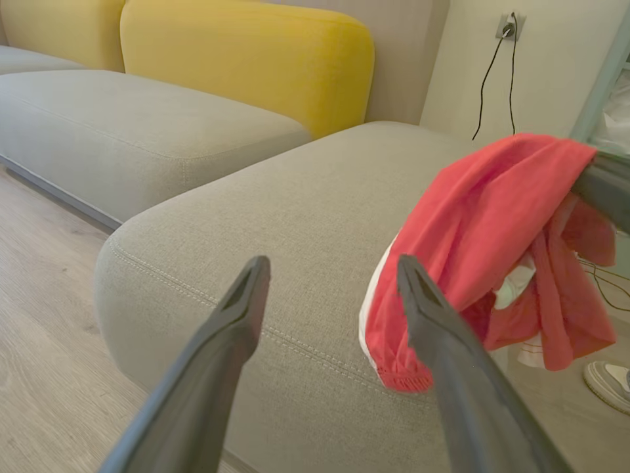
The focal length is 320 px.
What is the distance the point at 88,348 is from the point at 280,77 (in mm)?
959

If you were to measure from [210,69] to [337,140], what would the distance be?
2.452ft

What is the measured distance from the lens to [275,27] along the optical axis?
42.13 inches

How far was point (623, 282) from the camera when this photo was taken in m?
1.025

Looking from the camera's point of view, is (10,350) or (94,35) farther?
(94,35)

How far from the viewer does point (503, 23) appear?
3.444ft

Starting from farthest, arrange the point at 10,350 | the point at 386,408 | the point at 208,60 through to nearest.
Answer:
the point at 208,60, the point at 10,350, the point at 386,408

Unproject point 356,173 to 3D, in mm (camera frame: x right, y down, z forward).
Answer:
(81, -126, 625)

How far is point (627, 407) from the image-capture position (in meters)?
0.609

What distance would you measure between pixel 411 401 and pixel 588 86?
1.295 meters

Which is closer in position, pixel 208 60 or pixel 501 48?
pixel 501 48

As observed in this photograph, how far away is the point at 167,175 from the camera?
723 millimetres

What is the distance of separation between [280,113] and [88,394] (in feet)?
3.154

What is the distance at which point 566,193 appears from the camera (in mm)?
159

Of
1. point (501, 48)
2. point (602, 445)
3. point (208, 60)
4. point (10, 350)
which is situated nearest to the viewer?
point (602, 445)

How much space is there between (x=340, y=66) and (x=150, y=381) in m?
1.010

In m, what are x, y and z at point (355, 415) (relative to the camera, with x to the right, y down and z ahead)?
(0.038, 0.169, 0.303)

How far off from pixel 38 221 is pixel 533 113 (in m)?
1.729

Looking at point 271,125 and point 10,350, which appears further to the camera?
point 271,125

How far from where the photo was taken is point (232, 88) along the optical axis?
1239mm

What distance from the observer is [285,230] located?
0.439 m

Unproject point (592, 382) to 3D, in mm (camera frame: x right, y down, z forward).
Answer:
(623, 331, 661)

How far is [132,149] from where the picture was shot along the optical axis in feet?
2.476
